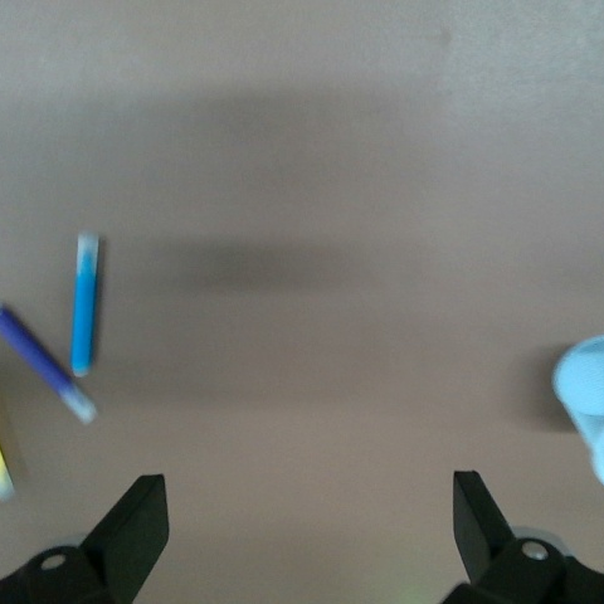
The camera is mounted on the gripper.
Which of the image's two halves, right or left, should you print if you want the blue marker at (0, 317) out of the print? right
Is the blue marker at (0, 317) most distant from the left or right edge of the photo? right
